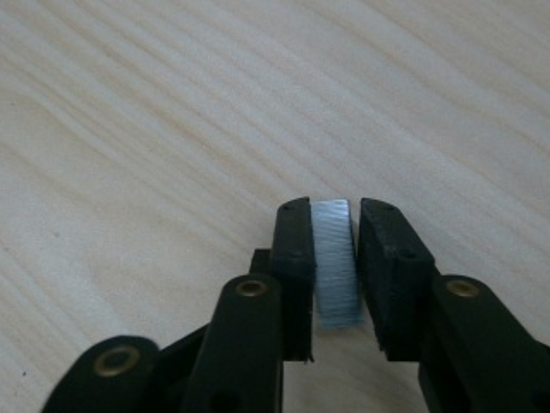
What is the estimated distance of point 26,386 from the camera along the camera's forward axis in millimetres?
115

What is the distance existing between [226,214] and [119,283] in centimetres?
3.9

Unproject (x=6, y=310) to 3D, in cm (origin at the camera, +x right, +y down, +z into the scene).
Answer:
(-8.2, 3.2, 12.0)

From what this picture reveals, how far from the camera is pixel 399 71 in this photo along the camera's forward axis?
0.122 metres

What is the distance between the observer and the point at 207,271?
0.381 ft

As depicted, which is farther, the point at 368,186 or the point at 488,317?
the point at 368,186

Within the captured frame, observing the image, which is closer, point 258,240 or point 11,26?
point 258,240

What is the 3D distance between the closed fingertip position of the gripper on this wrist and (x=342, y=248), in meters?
0.024

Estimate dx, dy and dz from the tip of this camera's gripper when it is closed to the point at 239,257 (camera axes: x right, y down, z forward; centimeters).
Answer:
(-2.8, 0.9, 0.4)

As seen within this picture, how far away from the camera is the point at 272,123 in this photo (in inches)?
4.84

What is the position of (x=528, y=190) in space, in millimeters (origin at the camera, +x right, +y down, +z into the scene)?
(79, -5, 111)

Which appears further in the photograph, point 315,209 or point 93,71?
point 93,71

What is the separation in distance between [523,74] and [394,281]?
3.77 inches

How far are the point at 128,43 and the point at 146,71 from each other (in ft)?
0.043

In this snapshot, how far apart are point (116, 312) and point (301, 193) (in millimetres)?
67

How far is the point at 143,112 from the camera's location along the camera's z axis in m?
0.128

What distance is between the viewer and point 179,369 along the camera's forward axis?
65 mm

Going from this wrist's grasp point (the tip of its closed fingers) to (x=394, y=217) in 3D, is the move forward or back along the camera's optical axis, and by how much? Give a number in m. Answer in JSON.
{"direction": "back", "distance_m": 0.027}

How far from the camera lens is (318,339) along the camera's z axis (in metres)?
0.109

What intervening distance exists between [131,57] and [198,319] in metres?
0.091

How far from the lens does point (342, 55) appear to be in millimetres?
125

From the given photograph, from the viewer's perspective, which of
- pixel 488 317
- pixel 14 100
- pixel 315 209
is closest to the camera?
pixel 488 317

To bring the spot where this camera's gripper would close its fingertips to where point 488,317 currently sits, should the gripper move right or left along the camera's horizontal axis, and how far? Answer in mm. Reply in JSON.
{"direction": "right", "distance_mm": 18}

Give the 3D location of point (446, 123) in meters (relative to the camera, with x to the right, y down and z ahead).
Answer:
(0.056, -0.027, 0.117)

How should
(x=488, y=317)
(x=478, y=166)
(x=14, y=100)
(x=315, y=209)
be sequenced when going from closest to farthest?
(x=488, y=317)
(x=315, y=209)
(x=478, y=166)
(x=14, y=100)

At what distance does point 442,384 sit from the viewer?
0.063 metres

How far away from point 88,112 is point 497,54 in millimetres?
139
